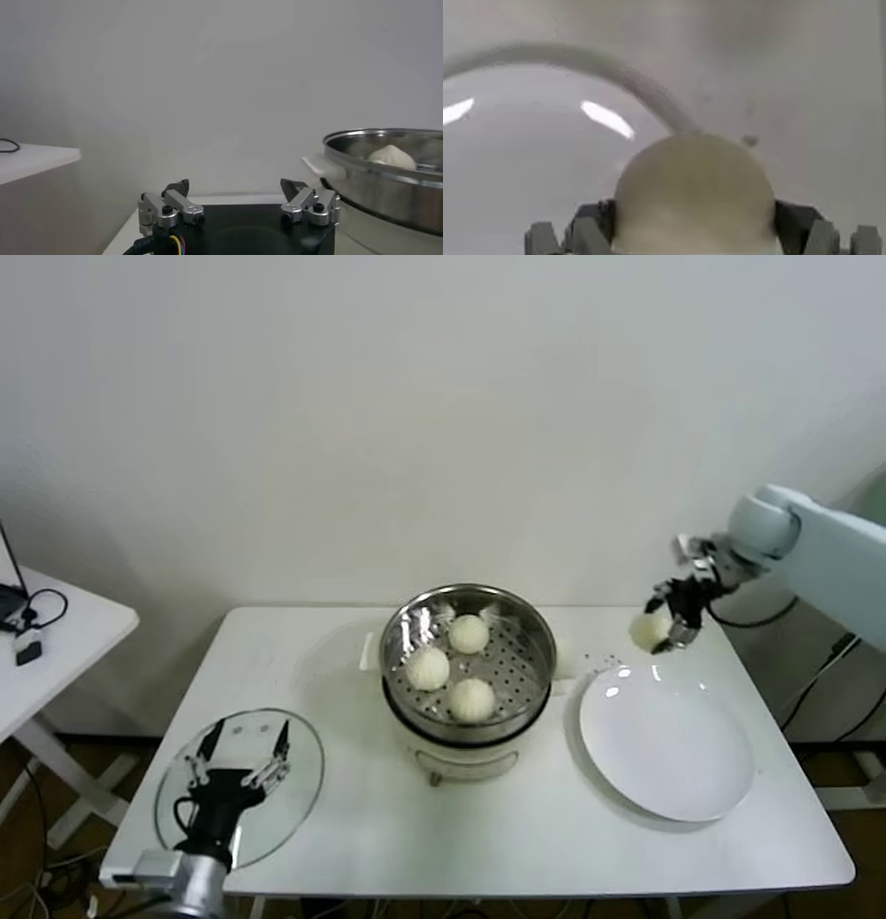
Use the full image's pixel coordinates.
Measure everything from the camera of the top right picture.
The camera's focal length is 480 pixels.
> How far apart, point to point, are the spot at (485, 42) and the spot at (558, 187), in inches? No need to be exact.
5 inches
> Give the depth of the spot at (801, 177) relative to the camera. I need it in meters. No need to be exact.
0.44 meters
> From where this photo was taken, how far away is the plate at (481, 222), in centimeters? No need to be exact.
39 centimeters
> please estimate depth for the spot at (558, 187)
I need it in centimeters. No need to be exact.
40 centimeters
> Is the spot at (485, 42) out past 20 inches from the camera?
No
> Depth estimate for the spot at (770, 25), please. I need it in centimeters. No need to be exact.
44 centimeters
